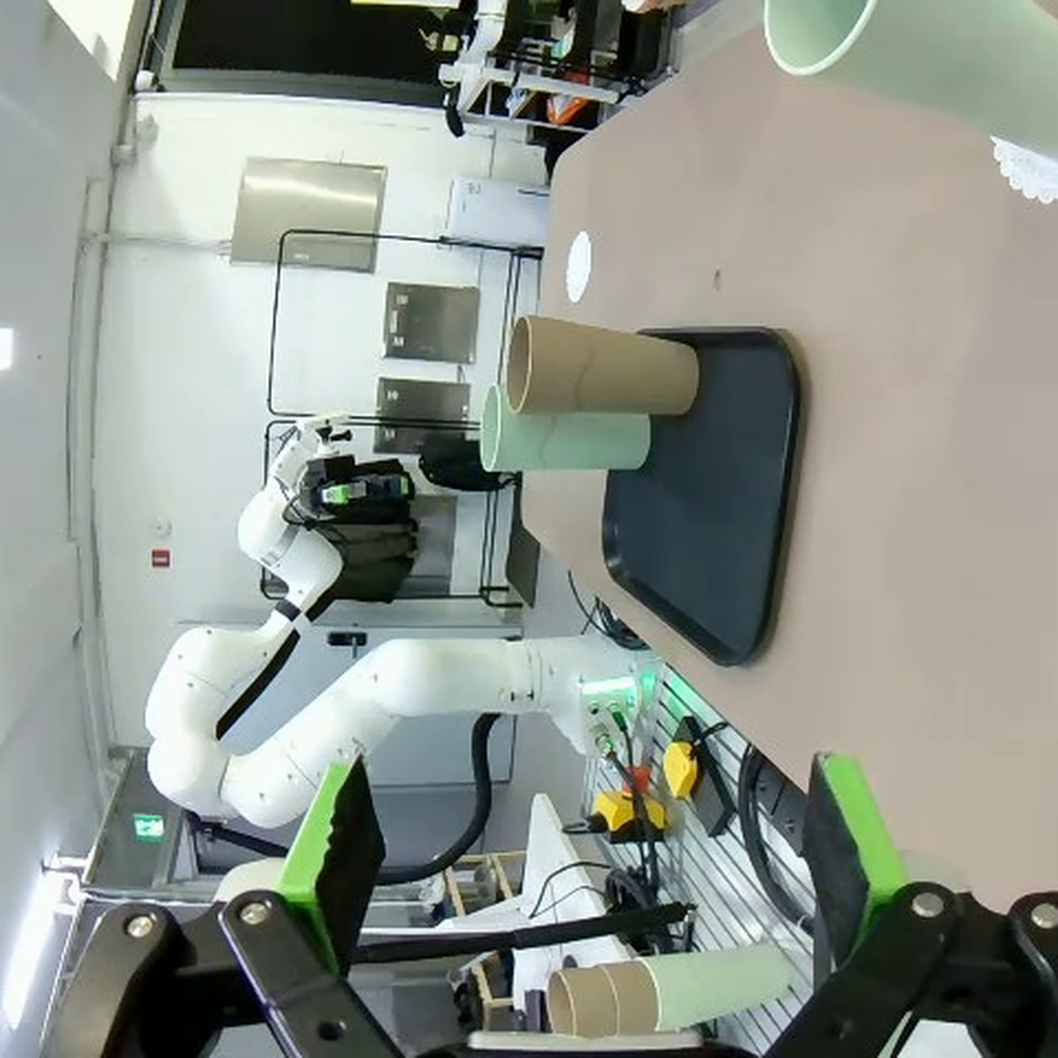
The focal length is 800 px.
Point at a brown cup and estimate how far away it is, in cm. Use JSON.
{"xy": [563, 364], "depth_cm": 63.6}
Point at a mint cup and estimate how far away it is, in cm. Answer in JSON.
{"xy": [995, 65], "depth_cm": 24.2}
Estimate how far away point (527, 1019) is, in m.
1.390
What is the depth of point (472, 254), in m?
4.213
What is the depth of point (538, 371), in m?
0.630
